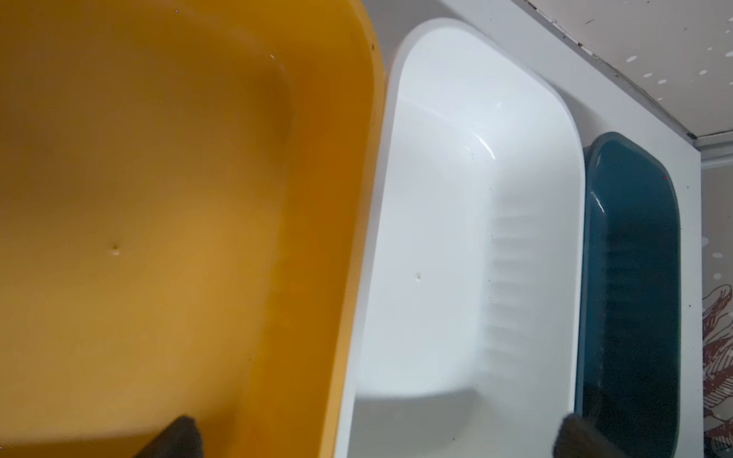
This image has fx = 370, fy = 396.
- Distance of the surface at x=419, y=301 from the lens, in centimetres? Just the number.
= 24.3
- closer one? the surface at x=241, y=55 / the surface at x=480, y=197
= surface at x=241, y=55
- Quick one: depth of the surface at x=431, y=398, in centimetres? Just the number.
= 24.5
